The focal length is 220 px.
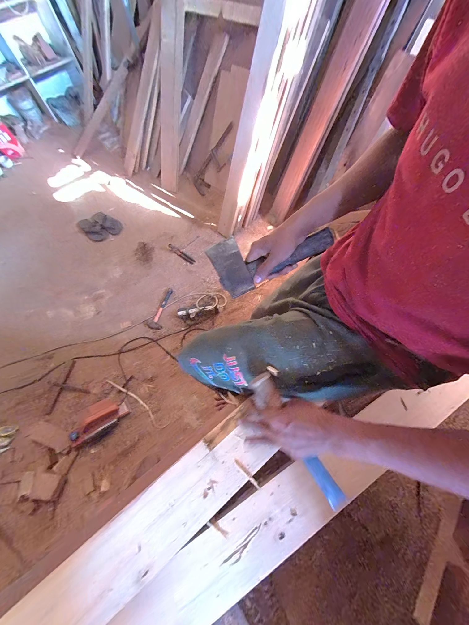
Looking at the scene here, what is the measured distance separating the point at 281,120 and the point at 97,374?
5.597 feet

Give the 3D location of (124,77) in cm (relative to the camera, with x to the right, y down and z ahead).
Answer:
(-92.0, -197.1, 188.2)

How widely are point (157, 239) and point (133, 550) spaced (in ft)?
5.222

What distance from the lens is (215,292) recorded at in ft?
4.576

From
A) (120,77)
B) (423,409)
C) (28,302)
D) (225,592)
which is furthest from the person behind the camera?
(120,77)

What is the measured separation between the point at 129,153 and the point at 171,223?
74.9cm

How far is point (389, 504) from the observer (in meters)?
0.726

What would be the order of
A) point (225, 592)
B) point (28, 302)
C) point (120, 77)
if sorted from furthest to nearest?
point (120, 77) > point (28, 302) > point (225, 592)

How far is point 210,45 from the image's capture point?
1.370 meters

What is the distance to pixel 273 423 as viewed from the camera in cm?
36.8

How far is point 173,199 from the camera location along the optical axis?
1817 mm

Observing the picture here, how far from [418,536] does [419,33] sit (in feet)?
6.488

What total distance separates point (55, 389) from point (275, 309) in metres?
1.330

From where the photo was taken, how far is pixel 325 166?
1427 millimetres

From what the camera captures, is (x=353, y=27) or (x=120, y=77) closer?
(x=353, y=27)

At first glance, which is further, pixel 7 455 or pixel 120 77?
pixel 120 77

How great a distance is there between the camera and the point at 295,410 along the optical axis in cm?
36.7

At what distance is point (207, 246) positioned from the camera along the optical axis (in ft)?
5.236

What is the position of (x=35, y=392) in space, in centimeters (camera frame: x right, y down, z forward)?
(-107.8, 43.5, 121.5)

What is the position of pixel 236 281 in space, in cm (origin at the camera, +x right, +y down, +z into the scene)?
(0.3, -6.2, 44.5)

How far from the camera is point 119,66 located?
182.1cm

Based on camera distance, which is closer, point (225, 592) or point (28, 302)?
point (225, 592)

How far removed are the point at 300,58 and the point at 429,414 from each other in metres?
1.505
